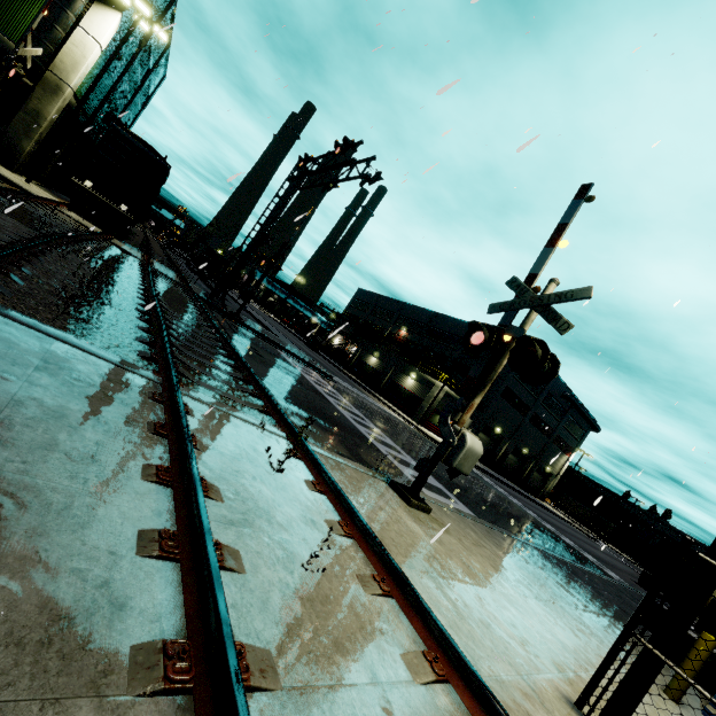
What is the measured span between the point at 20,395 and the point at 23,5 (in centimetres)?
2401

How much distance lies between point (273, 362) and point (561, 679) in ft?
43.7

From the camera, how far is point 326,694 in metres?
2.07

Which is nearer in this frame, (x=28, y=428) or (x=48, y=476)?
(x=48, y=476)

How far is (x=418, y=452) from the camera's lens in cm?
1784

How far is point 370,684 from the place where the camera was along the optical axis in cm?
234

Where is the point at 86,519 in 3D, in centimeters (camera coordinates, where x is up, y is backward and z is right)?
(-95, -215, -160)

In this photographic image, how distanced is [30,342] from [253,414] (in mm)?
3208

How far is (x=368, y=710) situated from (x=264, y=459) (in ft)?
9.41

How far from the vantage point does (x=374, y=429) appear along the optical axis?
15.7 meters

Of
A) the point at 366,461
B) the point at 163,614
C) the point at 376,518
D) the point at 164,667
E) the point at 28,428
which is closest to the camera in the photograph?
the point at 164,667

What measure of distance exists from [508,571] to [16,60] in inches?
912

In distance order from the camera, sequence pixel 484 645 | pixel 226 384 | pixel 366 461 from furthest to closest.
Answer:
pixel 366 461 → pixel 226 384 → pixel 484 645

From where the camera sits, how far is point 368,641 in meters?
2.70

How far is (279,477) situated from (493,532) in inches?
295

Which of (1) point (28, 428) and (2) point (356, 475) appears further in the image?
(2) point (356, 475)

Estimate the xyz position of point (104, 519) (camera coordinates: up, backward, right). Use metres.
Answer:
(-0.99, -2.23, -1.55)

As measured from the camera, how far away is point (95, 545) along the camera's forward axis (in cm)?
203

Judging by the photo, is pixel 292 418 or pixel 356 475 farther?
pixel 292 418

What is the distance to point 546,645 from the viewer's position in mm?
4762

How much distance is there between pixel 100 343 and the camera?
507cm

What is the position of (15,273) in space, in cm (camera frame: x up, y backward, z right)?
(124, -537, -503)

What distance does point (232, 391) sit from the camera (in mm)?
6765
